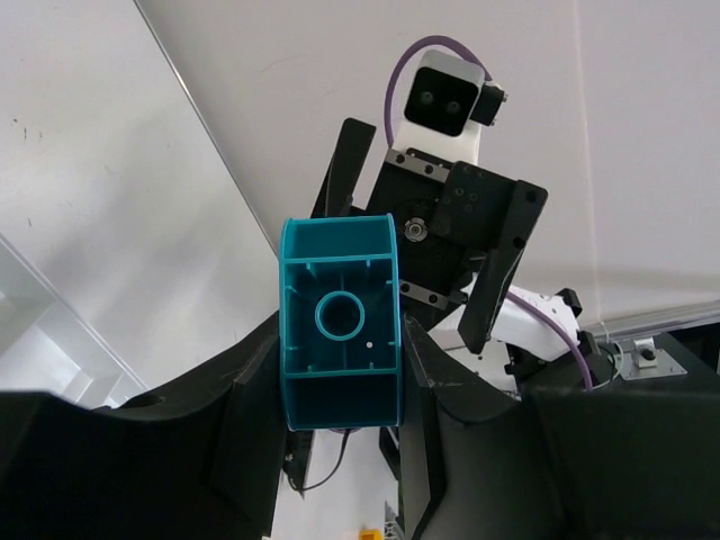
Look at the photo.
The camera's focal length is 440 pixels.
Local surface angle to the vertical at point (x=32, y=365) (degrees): 88
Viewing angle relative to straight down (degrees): 75
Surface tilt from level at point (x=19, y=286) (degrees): 87
